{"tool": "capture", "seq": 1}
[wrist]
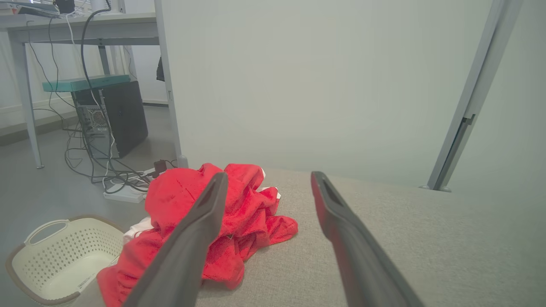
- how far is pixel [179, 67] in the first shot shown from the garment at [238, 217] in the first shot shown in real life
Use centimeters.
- The vector from the garment at [238, 217] in the first shot shown to pixel [179, 67] in the first shot shown has a length of 69.9 cm.
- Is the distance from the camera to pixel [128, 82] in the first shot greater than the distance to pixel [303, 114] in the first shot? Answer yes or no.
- Yes.
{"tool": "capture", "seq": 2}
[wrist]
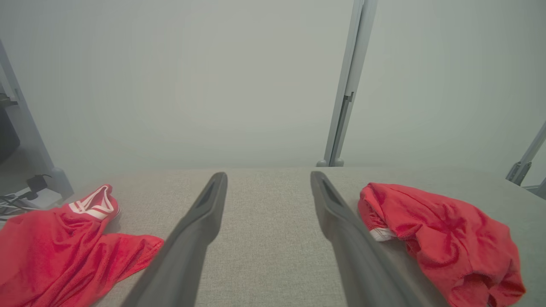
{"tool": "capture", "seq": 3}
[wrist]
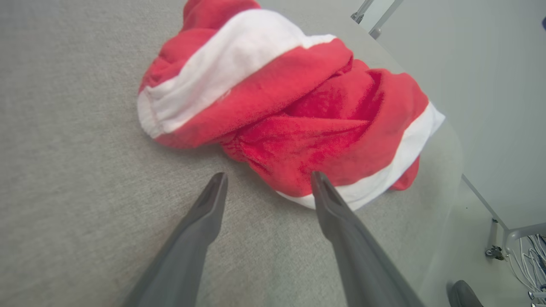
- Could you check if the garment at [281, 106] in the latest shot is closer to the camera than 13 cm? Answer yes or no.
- Yes.
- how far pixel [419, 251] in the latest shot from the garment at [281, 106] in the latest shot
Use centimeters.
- The distance separating pixel [419, 251] in the latest shot and the garment at [281, 106] in the latest shot is roughly 21.0 cm.
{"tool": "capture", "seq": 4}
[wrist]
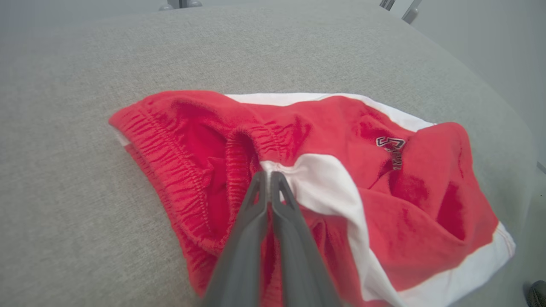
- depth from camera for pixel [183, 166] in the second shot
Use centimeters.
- The depth of pixel [183, 166] in the second shot is 75.6 cm.
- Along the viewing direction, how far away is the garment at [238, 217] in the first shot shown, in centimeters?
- From the lens, the garment at [238, 217] in the first shot shown is about 26.2 cm away.
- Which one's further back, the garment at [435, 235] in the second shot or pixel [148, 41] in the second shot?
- For the garment at [435, 235] in the second shot versus pixel [148, 41] in the second shot, the deeper object is pixel [148, 41] in the second shot.
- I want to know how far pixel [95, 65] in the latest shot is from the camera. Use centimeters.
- Relative to the camera, pixel [95, 65] in the latest shot sits at a depth of 17.1 cm.
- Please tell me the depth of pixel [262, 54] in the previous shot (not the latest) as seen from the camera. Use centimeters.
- Pixel [262, 54] in the previous shot (not the latest) has a depth from the camera of 9.5 cm.
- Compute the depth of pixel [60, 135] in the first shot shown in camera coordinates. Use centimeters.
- The distance between the camera and pixel [60, 135] in the first shot shown comes out to 180.5 cm.
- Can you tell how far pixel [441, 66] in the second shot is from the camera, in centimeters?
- Along the camera's viewing axis, pixel [441, 66] in the second shot is 71.2 cm out.
